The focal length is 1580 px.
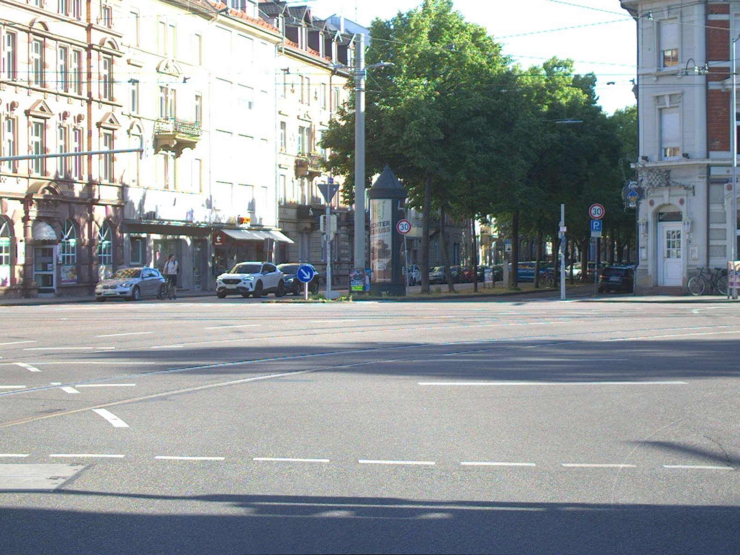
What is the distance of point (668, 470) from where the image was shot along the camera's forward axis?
10817 millimetres

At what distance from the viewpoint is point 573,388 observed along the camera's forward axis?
16754mm

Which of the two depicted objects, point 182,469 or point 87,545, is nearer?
point 87,545

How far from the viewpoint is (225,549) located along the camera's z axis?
25.7 feet

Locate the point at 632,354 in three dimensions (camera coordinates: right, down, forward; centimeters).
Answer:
(359, 105, 2171)

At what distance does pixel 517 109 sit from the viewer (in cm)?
7090

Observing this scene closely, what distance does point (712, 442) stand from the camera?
12.5 m

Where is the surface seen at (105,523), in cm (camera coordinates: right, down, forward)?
(-140, 130, 840)

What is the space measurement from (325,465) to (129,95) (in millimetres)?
66504

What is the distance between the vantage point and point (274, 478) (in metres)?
10.1

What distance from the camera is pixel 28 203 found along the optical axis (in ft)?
219

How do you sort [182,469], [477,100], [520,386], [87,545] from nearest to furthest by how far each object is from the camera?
[87,545] < [182,469] < [520,386] < [477,100]

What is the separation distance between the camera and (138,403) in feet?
48.1

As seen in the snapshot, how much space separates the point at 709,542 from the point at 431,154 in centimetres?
5950

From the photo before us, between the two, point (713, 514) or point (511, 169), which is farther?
point (511, 169)

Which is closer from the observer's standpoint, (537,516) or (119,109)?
(537,516)

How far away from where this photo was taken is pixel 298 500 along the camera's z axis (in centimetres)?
928

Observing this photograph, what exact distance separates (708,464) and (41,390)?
752 centimetres

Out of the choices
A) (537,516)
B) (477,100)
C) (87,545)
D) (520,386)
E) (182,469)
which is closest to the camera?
(87,545)

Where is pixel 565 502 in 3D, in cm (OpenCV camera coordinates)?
(117, 133, 946)

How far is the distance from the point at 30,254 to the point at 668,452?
57575mm

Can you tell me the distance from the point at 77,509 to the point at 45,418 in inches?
188

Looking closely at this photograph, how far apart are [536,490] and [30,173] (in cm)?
5912
